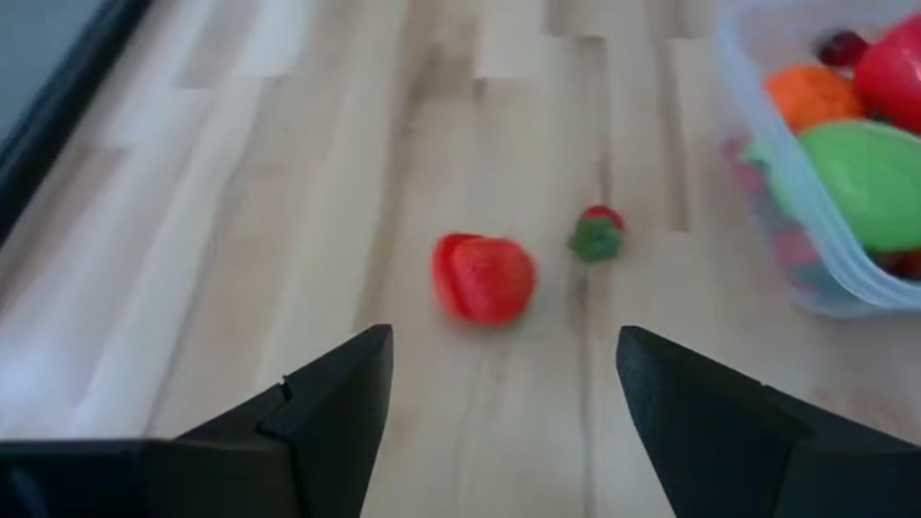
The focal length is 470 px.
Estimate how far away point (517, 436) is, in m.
0.21
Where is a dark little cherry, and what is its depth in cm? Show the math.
Pixel: (842, 48)
Opposite edges: (827, 35), (856, 63)
Span in pixels = sqrt((856 - 827)**2 + (63 - 35)**2) = 40 px
Physical span ~ 2.1 cm
Depth = focal length * physical span / span in pixels = 470 * 2.1 / 40 = 24.7 cm
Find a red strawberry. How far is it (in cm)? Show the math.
Pixel: (484, 272)
Opposite edges: (431, 273), (534, 286)
Span in pixels = sqrt((534 - 431)**2 + (286 - 273)**2) = 104 px
Physical span ~ 4.9 cm
Depth = focal length * physical span / span in pixels = 470 * 4.9 / 104 = 22.1 cm
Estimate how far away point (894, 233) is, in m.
0.19
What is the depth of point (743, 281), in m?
0.24
